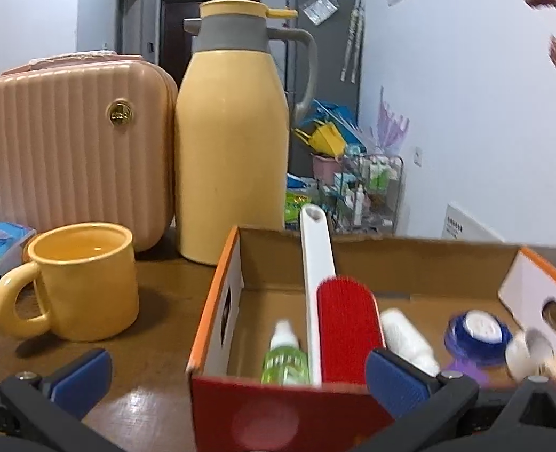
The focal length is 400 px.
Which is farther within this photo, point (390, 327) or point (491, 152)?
point (491, 152)

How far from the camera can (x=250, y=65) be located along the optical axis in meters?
0.425

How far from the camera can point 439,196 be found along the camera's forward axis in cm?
162.7

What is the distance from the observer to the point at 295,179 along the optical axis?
2.951 meters

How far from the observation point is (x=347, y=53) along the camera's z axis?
2.828 metres

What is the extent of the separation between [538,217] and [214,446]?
111.7cm

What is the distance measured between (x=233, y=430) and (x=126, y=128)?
1.119ft

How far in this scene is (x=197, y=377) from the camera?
181 mm

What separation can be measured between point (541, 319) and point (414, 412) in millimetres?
354

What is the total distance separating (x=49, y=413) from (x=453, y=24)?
179.7cm

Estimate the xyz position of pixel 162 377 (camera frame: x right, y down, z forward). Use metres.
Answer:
(-0.086, 0.113, 0.276)

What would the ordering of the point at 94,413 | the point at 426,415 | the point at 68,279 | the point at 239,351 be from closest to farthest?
1. the point at 426,415
2. the point at 94,413
3. the point at 68,279
4. the point at 239,351

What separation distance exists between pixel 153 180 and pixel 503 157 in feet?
3.800

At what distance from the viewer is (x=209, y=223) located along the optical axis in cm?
45.5

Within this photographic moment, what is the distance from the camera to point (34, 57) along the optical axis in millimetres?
2203

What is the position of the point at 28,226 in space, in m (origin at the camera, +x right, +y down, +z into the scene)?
(-0.311, -0.004, 0.430)

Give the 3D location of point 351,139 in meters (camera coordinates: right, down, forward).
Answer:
(0.470, -0.554, 2.476)

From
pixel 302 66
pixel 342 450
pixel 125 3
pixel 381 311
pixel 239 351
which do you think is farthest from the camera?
pixel 125 3

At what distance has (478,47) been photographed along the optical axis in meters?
1.246

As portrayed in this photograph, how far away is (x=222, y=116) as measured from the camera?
423 mm

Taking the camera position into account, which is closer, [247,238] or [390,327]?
[390,327]

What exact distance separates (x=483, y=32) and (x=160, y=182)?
52.94 inches

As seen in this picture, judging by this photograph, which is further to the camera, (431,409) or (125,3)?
(125,3)
